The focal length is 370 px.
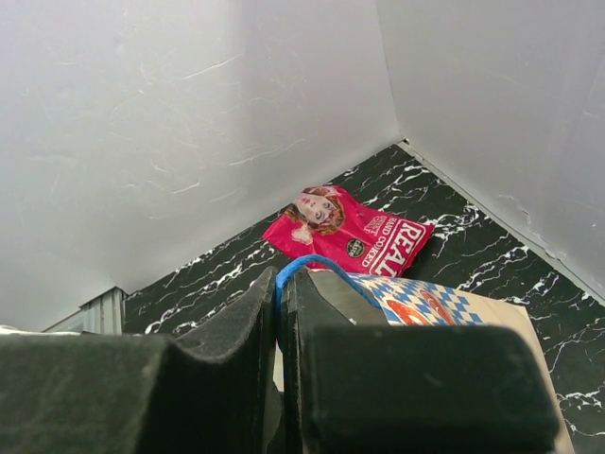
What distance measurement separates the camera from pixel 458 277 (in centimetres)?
58.9

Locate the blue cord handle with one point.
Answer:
(294, 266)

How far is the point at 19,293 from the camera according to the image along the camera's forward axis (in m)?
0.753

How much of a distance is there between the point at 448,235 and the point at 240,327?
2.033 ft

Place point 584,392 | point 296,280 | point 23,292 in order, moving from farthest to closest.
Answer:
point 23,292, point 584,392, point 296,280

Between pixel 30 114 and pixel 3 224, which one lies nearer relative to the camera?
pixel 30 114

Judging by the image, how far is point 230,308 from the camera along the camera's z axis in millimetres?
100

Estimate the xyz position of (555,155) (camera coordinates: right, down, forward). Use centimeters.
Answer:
(33.0, -9.8, 48.1)

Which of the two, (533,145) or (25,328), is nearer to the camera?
(533,145)

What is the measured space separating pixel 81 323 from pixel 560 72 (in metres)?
0.953

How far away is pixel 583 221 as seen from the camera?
48.9cm

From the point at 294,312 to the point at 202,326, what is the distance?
1.01 inches

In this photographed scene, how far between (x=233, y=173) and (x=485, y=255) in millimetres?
496

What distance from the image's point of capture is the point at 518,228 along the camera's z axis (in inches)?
23.82

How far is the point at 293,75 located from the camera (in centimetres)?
68.6

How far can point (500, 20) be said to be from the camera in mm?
457

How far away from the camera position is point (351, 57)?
70.6 cm

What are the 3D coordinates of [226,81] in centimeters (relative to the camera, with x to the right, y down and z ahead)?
(-13.4, -26.0, 64.8)
